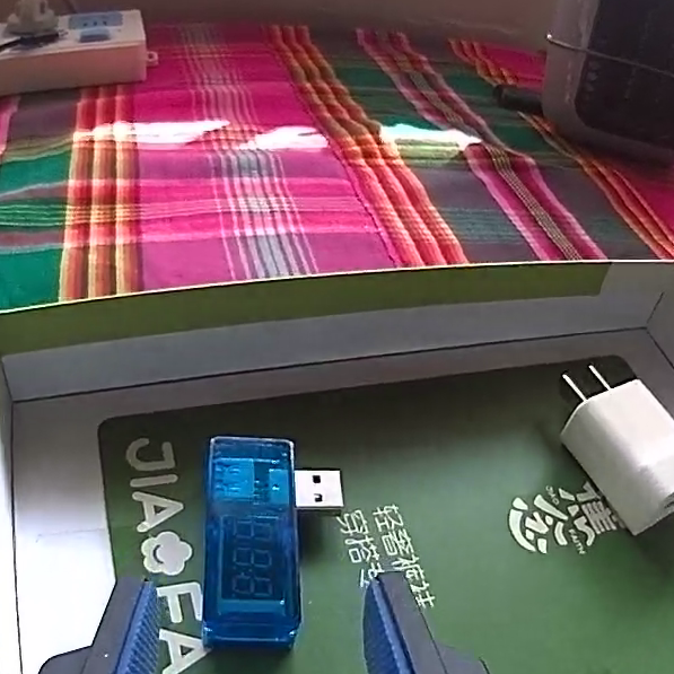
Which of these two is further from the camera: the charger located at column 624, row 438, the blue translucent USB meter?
The charger, it's more distant.
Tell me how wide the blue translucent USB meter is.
That'd be about 2.1 cm.
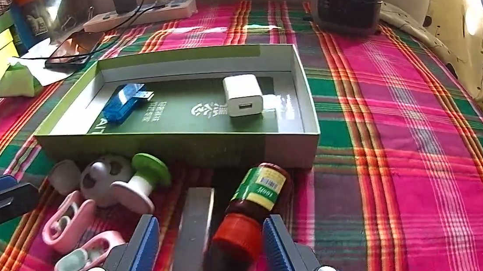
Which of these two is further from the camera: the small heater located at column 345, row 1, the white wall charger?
The small heater, it's more distant.
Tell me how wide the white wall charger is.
That'd be about 3.2 cm.
